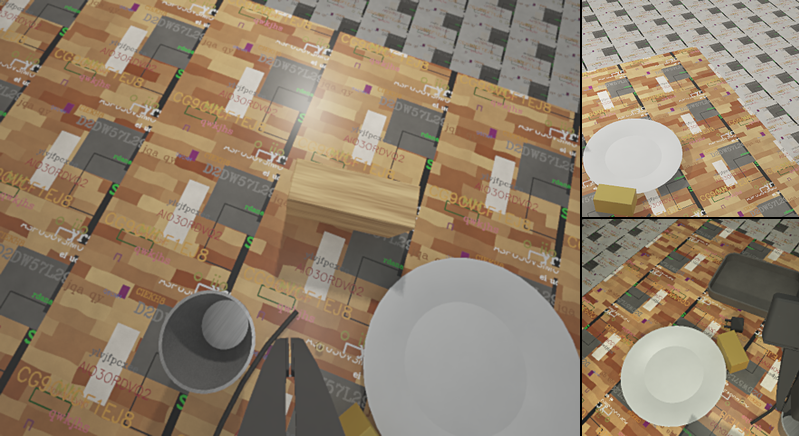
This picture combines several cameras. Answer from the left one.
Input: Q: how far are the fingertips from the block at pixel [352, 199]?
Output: Approx. 19cm
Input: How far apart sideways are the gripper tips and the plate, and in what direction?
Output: Right by 23cm
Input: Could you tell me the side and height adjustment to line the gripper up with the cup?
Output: Left by 10cm; down by 14cm
